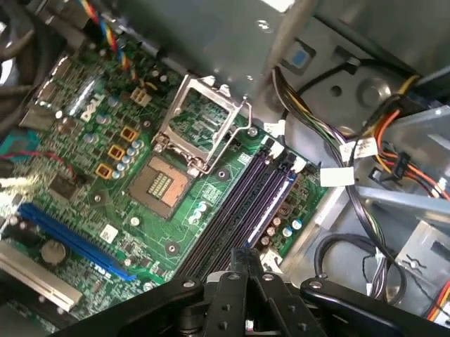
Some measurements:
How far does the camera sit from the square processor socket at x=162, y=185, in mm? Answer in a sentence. The z-distance from the camera to the square processor socket at x=162, y=185 is 231 mm.
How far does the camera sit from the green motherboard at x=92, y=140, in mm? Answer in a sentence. The z-distance from the camera to the green motherboard at x=92, y=140 is 225 mm.
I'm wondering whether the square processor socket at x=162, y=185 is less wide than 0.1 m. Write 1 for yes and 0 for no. 1
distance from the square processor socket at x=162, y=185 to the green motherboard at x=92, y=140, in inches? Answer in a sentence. Measured point to point, the square processor socket at x=162, y=185 and the green motherboard at x=92, y=140 are 2.7 in apart.
